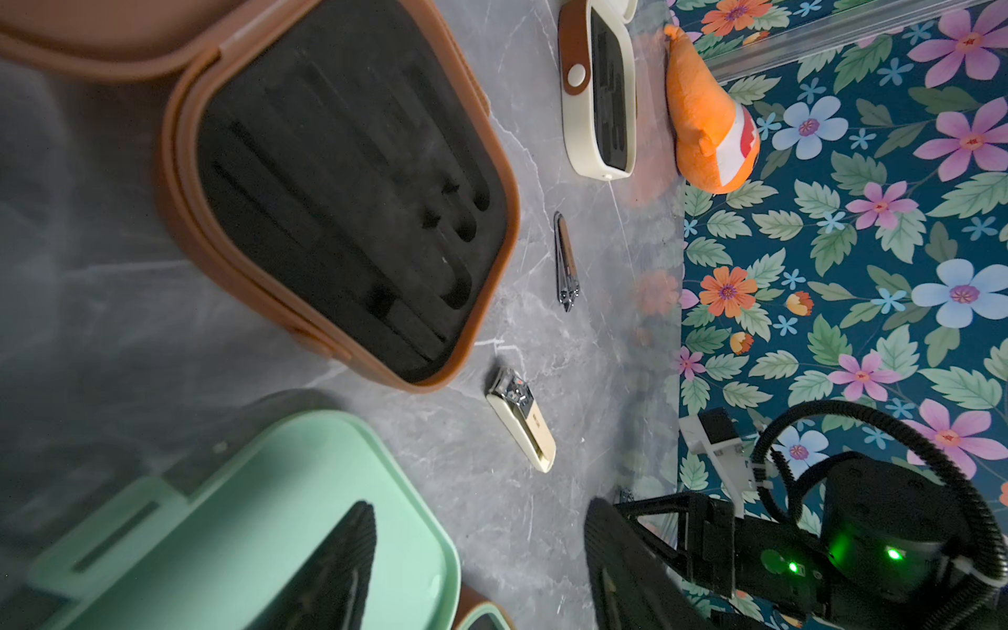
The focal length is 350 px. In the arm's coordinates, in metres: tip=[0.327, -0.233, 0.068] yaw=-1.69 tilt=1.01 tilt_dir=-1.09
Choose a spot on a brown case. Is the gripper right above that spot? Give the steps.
Brown case: pixel (106, 40)
Where the gripper would land: (373, 471)
Offset right in the picture ≈ -0.069 m
Offset up in the picture ≈ 0.097 m
Picture right, in the arm's axes = (cos(yaw), sin(yaw)) = (cos(-1.69), sin(-1.69)) = (-0.119, -0.993)
Picture up, in the arm's axes = (-sin(yaw), cos(yaw)) = (0.993, -0.119)
Move = offset right · picture right + offset up · picture up = -0.069 · (-0.119, -0.993) + 0.097 · (0.993, -0.119) = (0.105, 0.057) m
New position = tip + move = (0.327, -0.233) + (0.105, 0.057) = (0.432, -0.176) m
Distance to move = √(0.105² + 0.057²) = 0.119 m
Lined up (within 0.02 m)? 0.119 ≥ 0.02, so no
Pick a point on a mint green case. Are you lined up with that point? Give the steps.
Mint green case: pixel (205, 558)
Where the gripper would land: (373, 471)
Offset right in the picture ≈ -0.049 m
Offset up in the picture ≈ -0.007 m
Picture right, in the arm's axes = (cos(yaw), sin(yaw)) = (cos(-1.69), sin(-1.69)) = (-0.119, -0.993)
Picture up, in the arm's axes = (-sin(yaw), cos(yaw)) = (0.993, -0.119)
Move = offset right · picture right + offset up · picture up = -0.049 · (-0.119, -0.993) + (-0.007) · (0.993, -0.119) = (-0.001, 0.049) m
New position = tip + move = (0.327, -0.233) + (-0.001, 0.049) = (0.326, -0.184) m
Distance to move = √((-0.001)² + 0.049²) = 0.049 m
Lined up (within 0.02 m)? 0.049 ≥ 0.02, so no
